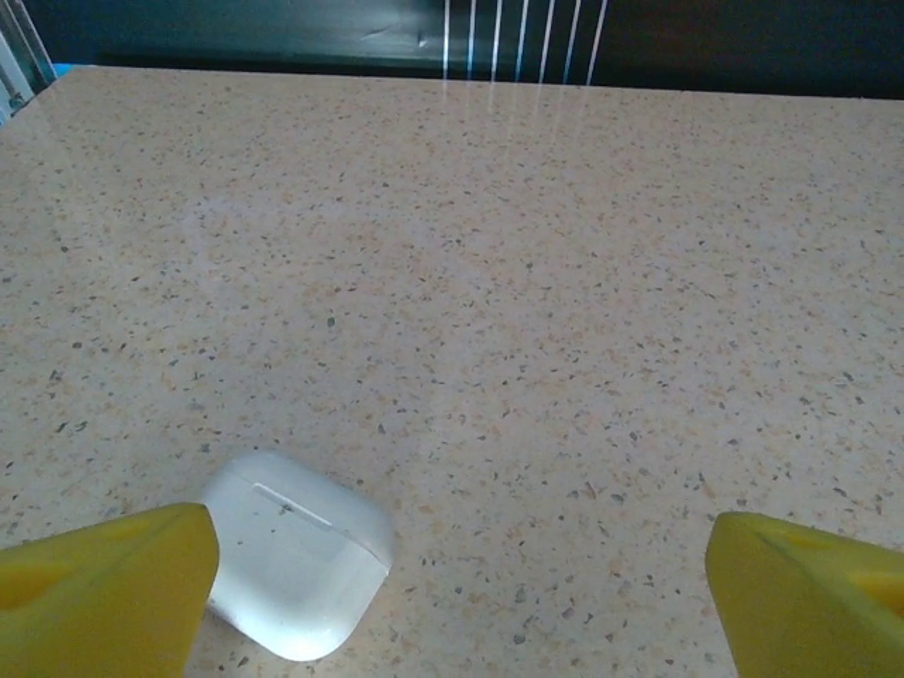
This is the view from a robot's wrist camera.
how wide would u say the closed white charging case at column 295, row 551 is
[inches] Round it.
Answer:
2 in
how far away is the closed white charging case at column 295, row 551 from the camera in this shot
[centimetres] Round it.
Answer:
14 cm
